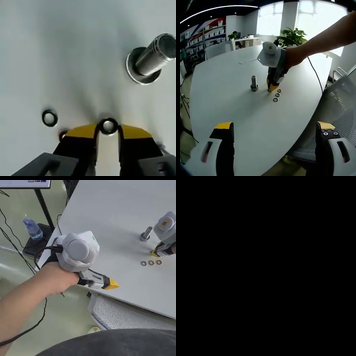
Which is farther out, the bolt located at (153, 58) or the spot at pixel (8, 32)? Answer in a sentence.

That would be the spot at pixel (8, 32).

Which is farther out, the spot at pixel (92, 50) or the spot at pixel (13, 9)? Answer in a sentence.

That would be the spot at pixel (13, 9).

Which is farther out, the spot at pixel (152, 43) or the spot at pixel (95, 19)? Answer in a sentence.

That would be the spot at pixel (95, 19).

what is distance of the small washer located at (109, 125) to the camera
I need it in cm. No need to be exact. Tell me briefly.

Estimated at 13 centimetres.

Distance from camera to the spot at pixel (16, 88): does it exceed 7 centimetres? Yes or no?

yes

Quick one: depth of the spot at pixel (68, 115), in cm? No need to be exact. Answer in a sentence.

It's about 14 centimetres away.

